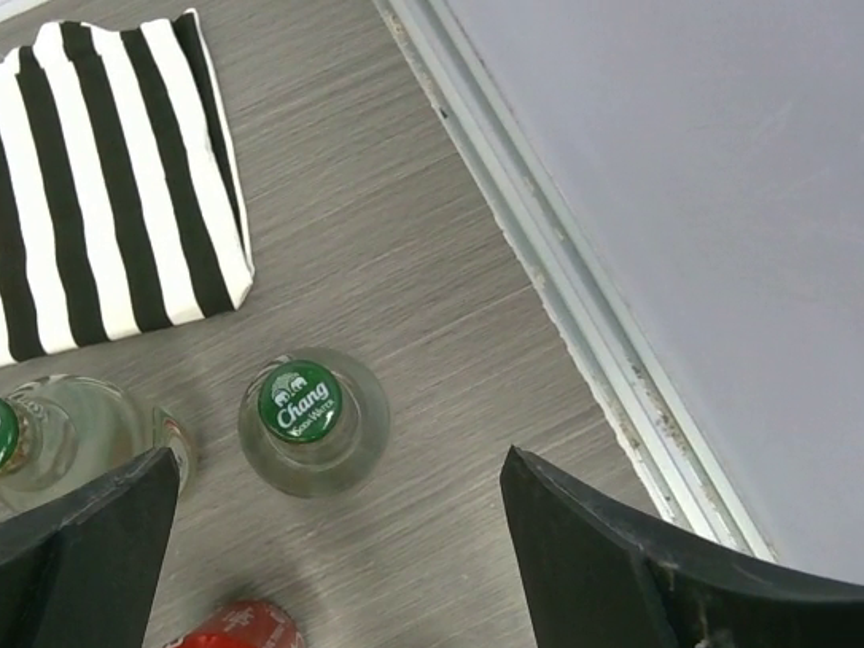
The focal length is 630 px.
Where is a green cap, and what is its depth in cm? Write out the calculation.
Location: (299, 397)
Opposite edges: (258, 402), (341, 402)
Size in pixels = 341 - 258 = 83 px
Physical size ≈ 2.6 cm
Distance from the camera = focal length · physical size / size in pixels = 630 · 2.6 / 83 = 19.7 cm
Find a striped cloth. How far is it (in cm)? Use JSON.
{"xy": [45, 206], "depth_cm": 38.0}
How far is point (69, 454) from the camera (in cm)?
22.7
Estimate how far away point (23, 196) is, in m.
0.382
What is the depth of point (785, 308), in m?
0.272
